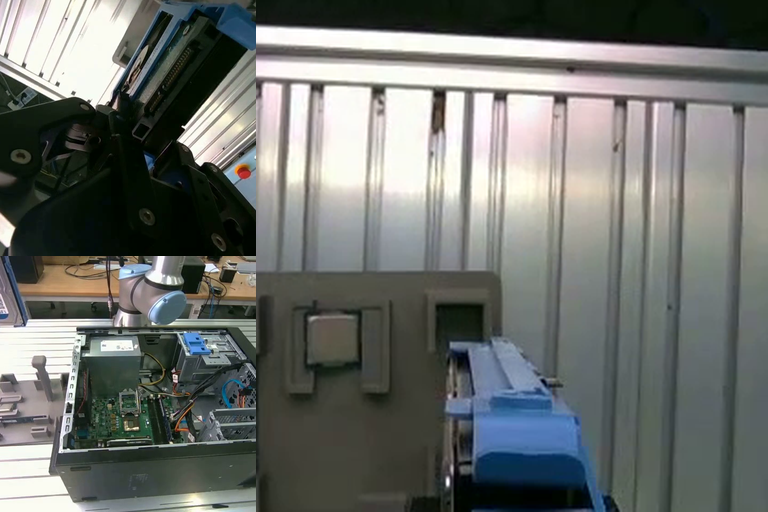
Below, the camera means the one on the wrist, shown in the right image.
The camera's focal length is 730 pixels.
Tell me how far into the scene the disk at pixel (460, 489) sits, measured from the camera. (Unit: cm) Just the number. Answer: 12.1
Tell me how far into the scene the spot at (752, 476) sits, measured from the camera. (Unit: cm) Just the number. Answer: 49.2
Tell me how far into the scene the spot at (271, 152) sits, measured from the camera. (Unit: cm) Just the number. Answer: 46.2
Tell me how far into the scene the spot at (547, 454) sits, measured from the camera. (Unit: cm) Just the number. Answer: 11.9
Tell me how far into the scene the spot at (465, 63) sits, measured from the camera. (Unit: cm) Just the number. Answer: 48.0
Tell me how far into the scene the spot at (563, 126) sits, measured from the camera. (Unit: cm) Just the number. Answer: 48.8
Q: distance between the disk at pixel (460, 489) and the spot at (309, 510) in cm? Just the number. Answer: 37.3
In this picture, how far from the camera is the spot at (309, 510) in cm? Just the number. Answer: 45.2
